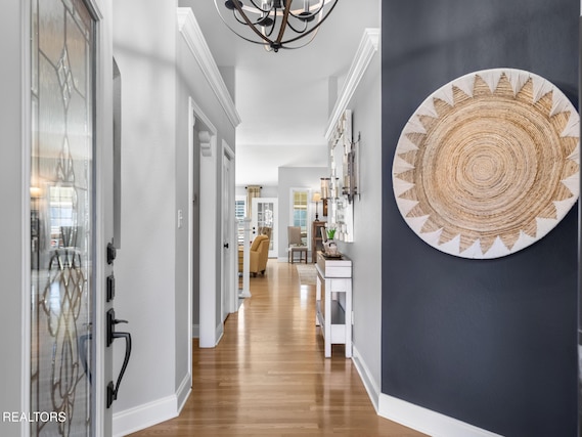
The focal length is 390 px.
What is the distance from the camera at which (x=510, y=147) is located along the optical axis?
1.83m

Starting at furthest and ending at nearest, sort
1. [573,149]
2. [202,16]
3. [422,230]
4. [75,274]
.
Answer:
[202,16] → [422,230] → [573,149] → [75,274]

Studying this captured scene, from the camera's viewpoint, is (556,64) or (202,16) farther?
(202,16)

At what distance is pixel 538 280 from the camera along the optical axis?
5.76 feet

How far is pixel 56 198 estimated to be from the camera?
0.80 meters

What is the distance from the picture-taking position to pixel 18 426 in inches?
24.3

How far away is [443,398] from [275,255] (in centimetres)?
991

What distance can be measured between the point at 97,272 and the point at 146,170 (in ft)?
4.45

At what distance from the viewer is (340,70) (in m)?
4.73

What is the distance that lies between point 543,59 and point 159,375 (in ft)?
8.35

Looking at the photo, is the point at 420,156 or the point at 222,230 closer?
the point at 420,156

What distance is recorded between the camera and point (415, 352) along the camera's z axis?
86.3 inches

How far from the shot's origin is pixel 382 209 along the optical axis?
238 cm

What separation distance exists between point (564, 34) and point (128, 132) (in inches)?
84.4

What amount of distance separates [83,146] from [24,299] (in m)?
0.44

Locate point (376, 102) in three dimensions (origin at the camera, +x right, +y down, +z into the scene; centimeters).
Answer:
(55, -74, 252)

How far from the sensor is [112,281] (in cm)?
109

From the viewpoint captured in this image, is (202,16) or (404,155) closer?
(404,155)

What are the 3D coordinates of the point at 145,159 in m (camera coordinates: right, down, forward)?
(-0.81, -0.33, 2.23)

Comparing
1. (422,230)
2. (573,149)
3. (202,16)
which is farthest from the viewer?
(202,16)

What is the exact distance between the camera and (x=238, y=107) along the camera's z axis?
251 inches

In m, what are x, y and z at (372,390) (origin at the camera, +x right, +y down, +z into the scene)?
(0.53, 1.11, 2.52)

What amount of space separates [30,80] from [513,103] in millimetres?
1887
